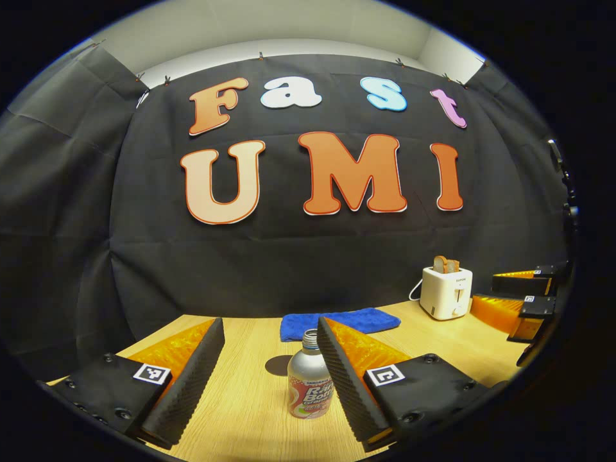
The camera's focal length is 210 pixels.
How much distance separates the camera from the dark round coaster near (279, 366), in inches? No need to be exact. 13 in
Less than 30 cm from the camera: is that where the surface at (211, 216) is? no
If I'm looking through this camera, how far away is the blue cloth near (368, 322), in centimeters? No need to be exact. 51 cm
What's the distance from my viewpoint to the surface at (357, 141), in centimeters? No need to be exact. 64 cm
